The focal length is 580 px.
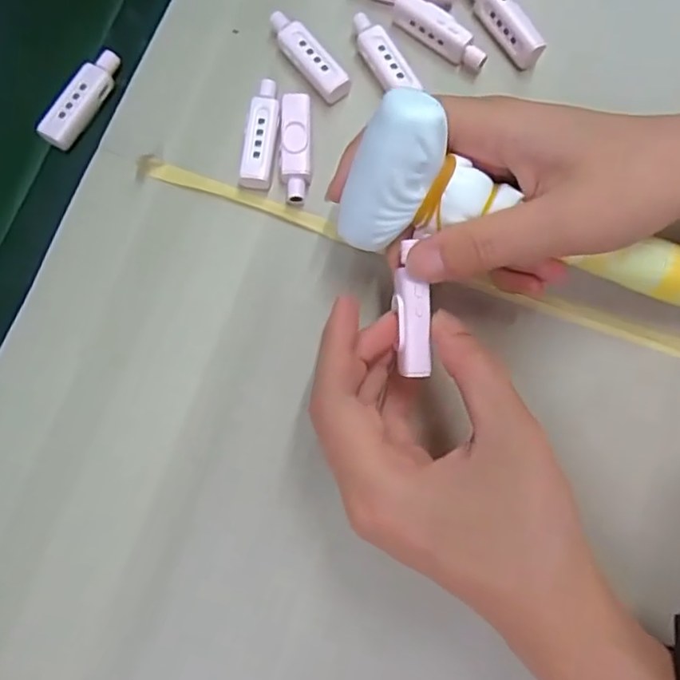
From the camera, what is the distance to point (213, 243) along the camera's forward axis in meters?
0.299

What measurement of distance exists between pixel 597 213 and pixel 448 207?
0.054m

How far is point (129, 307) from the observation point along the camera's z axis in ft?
0.959

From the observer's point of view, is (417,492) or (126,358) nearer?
(417,492)

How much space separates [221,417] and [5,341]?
0.355ft

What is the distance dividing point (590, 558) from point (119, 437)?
0.213 m

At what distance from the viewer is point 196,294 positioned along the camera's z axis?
29.9cm

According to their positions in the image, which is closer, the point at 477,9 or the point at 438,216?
the point at 438,216

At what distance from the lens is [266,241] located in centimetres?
29.7

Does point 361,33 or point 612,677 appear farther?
point 361,33

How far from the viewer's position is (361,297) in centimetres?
29.4

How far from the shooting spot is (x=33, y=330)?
0.280m

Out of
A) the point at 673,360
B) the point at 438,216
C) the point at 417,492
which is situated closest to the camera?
the point at 417,492

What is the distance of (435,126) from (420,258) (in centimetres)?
5.0

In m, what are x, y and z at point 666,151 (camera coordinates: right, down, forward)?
(0.122, -0.070, 0.215)

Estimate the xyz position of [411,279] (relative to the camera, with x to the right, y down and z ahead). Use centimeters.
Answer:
(2.9, -2.5, 23.6)

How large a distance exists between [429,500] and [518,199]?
12.1 cm

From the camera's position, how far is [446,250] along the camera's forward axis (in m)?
0.223

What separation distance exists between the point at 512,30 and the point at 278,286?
18.2 cm

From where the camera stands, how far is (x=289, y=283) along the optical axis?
297mm

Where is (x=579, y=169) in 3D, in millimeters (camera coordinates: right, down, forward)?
(87, -62, 209)

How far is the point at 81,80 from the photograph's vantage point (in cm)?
30.0

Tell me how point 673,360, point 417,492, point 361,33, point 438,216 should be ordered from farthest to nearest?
point 361,33 → point 673,360 → point 438,216 → point 417,492
